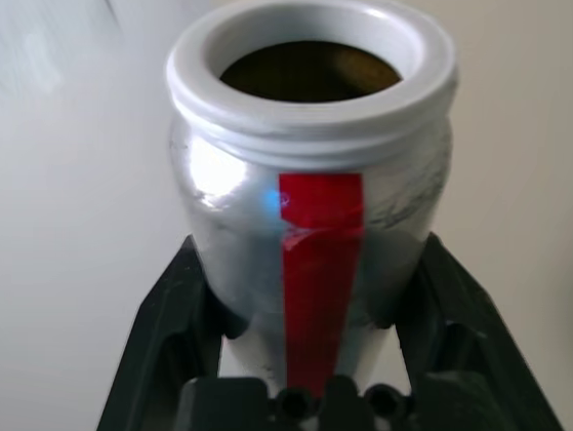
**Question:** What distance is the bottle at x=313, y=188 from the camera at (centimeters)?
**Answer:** 6.1 cm

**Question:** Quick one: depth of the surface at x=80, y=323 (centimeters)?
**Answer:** 34.4 cm

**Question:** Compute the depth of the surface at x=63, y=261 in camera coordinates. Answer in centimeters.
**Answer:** 34.0 cm

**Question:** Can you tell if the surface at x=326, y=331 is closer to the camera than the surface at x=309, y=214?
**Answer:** no

